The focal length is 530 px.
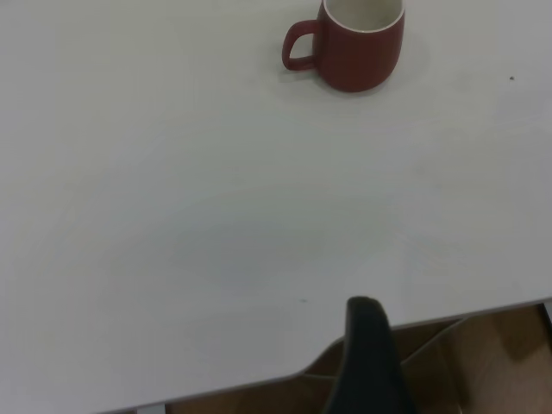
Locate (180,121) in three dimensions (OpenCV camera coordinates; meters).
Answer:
(-0.107, -0.098, 0.561)

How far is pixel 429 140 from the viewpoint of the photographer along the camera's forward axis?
1.809 ft

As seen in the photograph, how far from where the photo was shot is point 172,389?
0.443 meters

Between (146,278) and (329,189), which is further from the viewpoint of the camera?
(329,189)

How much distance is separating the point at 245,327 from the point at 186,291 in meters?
0.063

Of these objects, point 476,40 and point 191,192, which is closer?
point 191,192

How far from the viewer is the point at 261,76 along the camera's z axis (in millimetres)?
588

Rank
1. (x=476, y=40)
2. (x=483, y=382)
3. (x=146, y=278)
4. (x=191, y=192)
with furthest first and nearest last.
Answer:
(x=483, y=382), (x=476, y=40), (x=191, y=192), (x=146, y=278)

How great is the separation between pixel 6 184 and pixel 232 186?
22.2 centimetres

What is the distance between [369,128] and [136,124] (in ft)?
0.804

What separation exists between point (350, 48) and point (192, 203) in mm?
216

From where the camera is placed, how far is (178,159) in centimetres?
54.0

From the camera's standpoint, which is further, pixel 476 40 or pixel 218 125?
pixel 476 40

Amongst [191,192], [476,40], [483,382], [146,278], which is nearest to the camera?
[146,278]

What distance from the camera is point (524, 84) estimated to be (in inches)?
22.99

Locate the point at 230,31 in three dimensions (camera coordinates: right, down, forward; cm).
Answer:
(-5.9, -21.2, 61.7)

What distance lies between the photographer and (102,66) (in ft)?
1.944

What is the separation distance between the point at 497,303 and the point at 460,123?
195 mm

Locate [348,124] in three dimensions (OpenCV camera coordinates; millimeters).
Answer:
(71, -94, 560)

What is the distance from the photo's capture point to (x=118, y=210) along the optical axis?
0.514 metres

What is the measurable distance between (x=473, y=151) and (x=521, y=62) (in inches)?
5.45

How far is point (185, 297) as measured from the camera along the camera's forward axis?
0.476 metres

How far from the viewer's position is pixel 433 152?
0.545 metres
